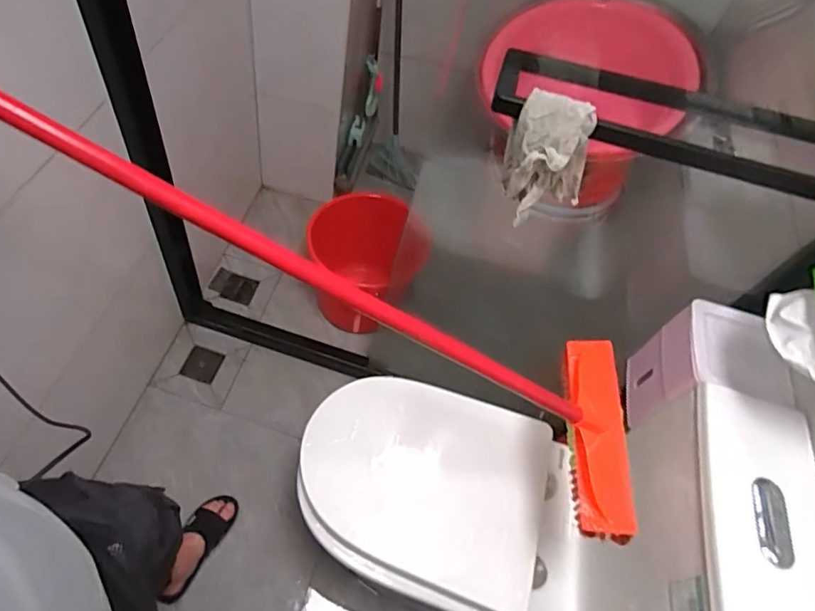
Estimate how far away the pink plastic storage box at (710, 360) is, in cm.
90.5
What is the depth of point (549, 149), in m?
0.650
